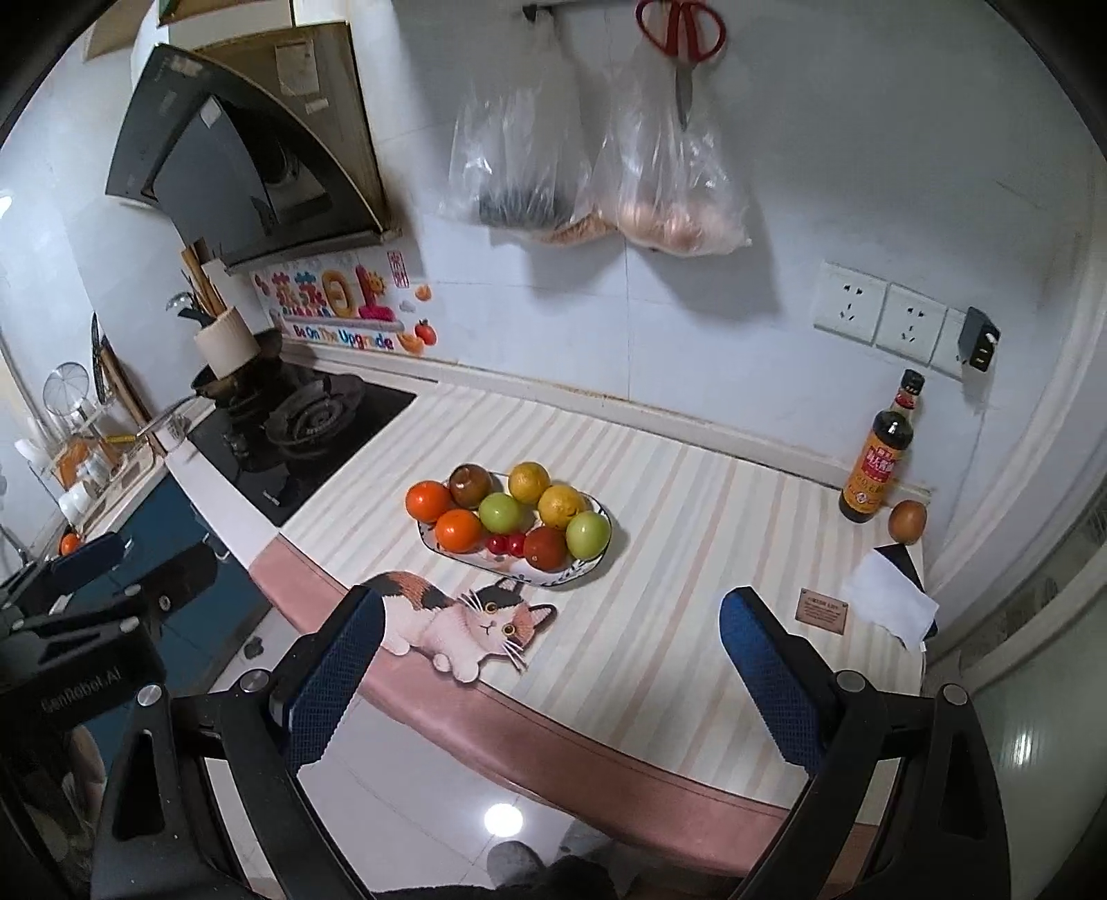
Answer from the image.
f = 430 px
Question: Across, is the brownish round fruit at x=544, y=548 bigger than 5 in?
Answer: no

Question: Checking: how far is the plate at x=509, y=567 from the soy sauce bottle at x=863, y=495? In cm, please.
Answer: 51.5 cm

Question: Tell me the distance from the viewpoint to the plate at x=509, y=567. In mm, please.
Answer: 548 mm

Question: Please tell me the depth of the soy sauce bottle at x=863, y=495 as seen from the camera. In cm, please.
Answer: 49.7 cm

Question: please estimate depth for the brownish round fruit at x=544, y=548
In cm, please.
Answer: 51.1 cm

